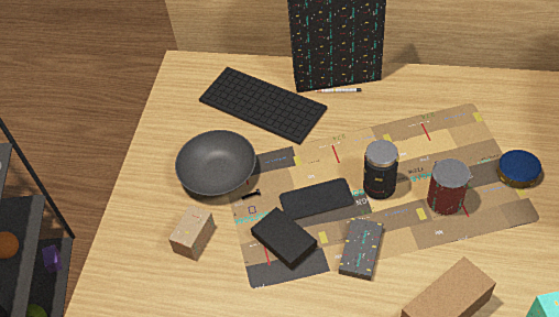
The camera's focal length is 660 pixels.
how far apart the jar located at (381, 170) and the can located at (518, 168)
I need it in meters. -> 0.31
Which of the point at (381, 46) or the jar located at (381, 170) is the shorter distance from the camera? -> jar located at (381, 170)
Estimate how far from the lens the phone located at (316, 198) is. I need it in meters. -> 1.49
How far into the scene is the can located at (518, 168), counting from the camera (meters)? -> 1.46
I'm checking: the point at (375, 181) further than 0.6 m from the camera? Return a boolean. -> True
